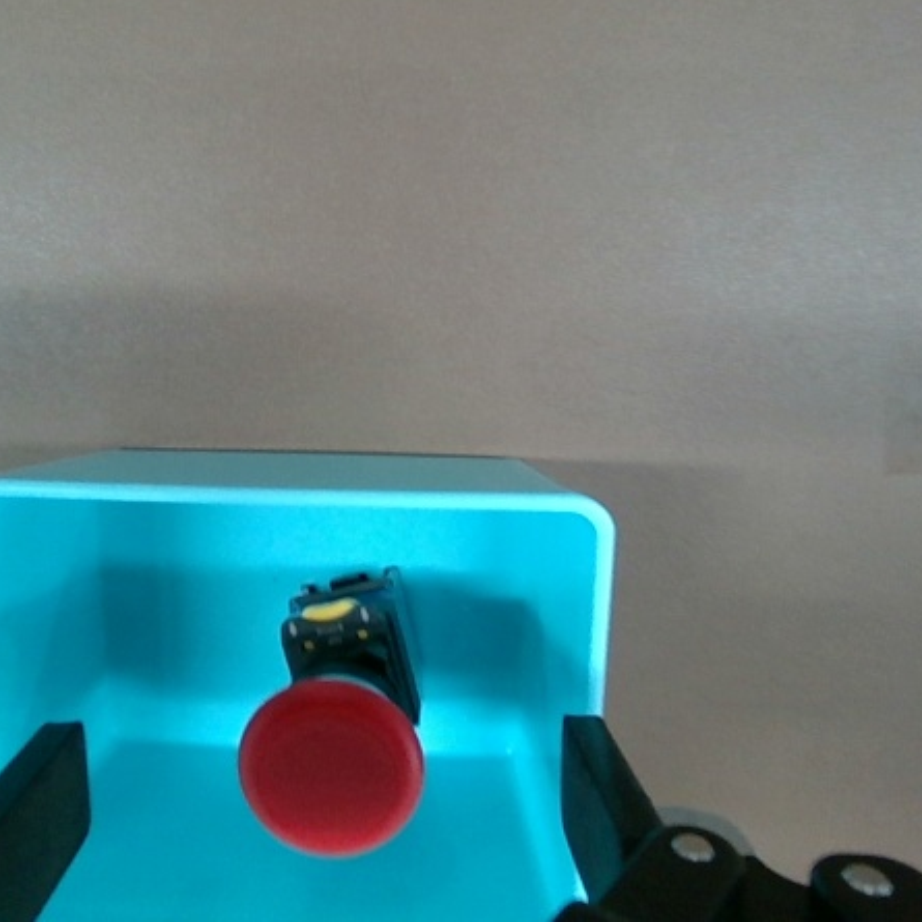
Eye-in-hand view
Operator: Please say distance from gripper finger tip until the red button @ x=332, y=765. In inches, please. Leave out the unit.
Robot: 0.2
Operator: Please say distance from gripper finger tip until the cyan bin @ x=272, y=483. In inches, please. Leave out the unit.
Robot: 2.2
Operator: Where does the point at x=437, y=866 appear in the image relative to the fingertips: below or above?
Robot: below
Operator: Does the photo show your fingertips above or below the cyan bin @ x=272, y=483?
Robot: below
